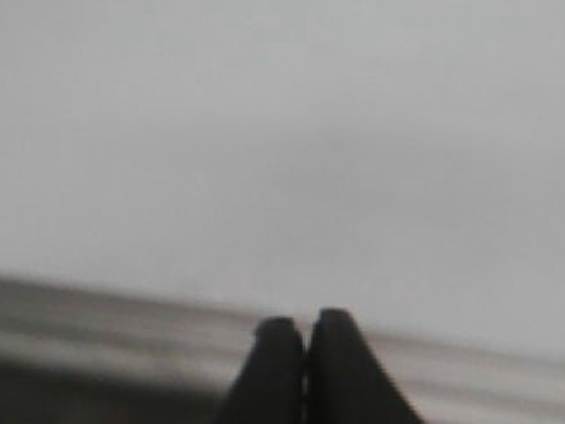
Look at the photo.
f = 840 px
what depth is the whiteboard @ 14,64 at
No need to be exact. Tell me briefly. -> Close to 219 millimetres.
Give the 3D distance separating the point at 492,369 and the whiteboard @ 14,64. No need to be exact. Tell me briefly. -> 142 millimetres or so.
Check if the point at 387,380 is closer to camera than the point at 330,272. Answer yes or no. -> Yes
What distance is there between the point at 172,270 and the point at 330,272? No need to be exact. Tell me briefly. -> About 40 millimetres.
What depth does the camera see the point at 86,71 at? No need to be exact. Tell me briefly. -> 216 millimetres.
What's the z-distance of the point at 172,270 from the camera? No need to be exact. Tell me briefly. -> Maybe 214 millimetres.
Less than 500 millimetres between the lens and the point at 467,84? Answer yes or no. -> Yes
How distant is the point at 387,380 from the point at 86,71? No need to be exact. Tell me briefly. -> Estimated: 147 millimetres.
